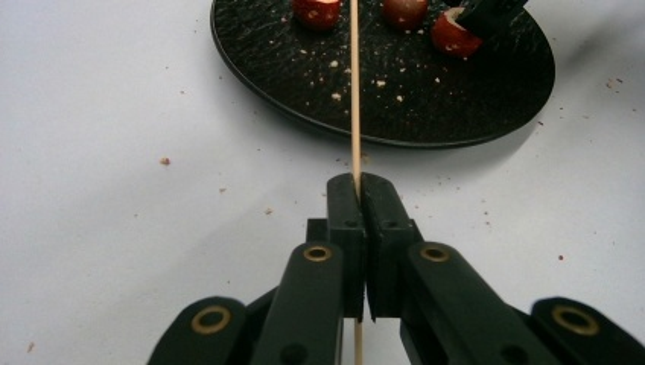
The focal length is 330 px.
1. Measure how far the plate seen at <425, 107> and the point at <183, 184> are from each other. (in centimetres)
12.9
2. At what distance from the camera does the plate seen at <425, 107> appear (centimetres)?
17.8
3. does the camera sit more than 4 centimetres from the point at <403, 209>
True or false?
True.
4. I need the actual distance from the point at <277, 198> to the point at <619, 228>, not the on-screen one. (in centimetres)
16.8
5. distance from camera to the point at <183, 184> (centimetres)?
15.2
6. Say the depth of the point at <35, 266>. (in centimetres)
12.6
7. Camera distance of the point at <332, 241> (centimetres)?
7.8
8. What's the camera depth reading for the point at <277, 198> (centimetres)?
15.3
